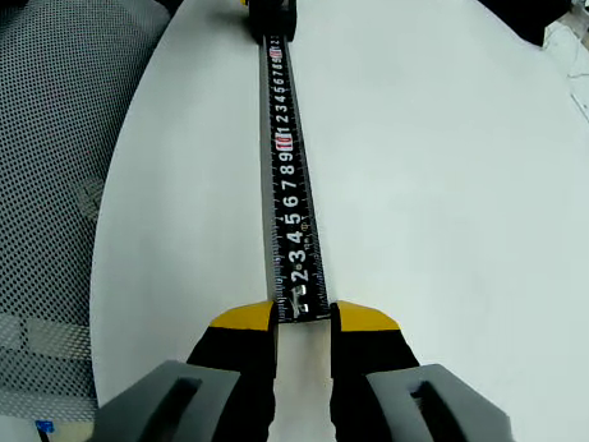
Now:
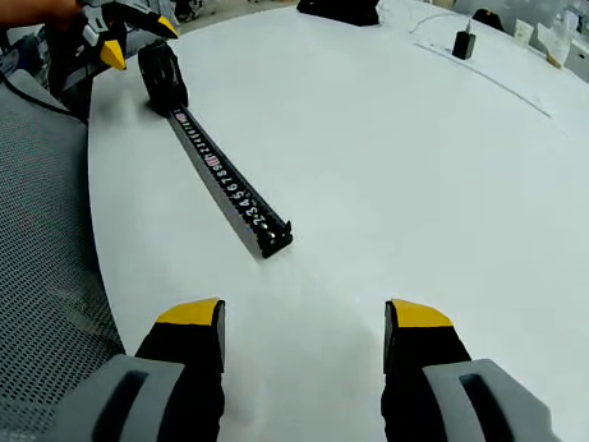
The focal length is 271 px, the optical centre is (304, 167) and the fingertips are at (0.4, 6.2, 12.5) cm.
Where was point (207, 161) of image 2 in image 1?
[276, 125]
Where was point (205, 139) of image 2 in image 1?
[289, 94]
